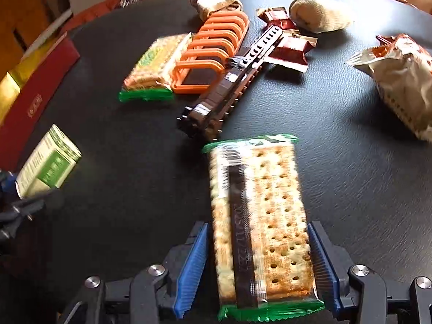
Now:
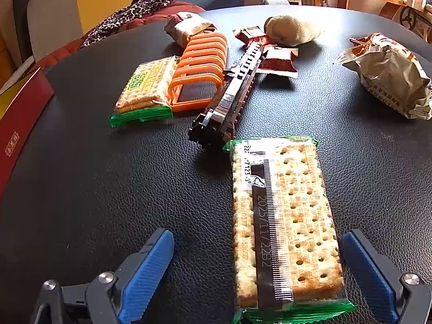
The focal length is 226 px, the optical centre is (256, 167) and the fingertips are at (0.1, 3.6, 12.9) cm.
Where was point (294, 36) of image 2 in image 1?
[317, 23]
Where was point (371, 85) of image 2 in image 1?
[384, 93]
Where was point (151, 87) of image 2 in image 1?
[158, 68]
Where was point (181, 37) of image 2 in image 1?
[201, 12]
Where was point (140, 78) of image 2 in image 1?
[152, 55]
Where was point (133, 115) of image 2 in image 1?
[138, 94]
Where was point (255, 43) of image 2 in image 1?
[274, 28]
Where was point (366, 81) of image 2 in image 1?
[379, 88]
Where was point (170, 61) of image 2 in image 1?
[184, 38]
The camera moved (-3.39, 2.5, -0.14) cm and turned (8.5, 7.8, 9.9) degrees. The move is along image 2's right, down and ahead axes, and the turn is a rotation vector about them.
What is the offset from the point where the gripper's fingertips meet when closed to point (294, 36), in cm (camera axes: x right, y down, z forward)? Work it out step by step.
Same point in image 1: (317, 23)
Lens distortion: large, but it mostly cancels out here
Corrected for the turn = (317, 23) rotated by (-8.5, -7.8, -9.9) degrees = (261, 64)
Shift in x = 261 - 294 = -33 px
Pixels from centre = 261 - 256 = 5 px
Depth = (focal length * move right - pixels from centre * move ahead) / shift = (226 * (-3.39) - 5 * (-0.14)) / (-33) = (-766.14 - (-0.7)) / (-33) = -765.44 / (-33) = 23.2 cm
Right of the camera: about 4.4 cm
Down from the camera: about -15.5 cm
Offset = (right, down, depth) - fingertips = (4.4, -15.5, 23.2) - (0.1, 3.6, 12.9) = (4.3, -19.1, 10.3) cm
Would the fingertips close on that exact spot? no
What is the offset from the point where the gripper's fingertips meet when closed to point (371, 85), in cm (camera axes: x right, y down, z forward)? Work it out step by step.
Same point in image 1: (384, 93)
Lens distortion: too large to triangulate
Depth by eye: about 17.9 cm
Right of the camera: about 10.6 cm
Down from the camera: about -7.6 cm
Offset = (right, down, depth) - fingertips = (10.6, -7.6, 17.9) - (0.1, 3.6, 12.9) = (10.5, -11.2, 5.0) cm
Would the fingertips close on that exact spot? no
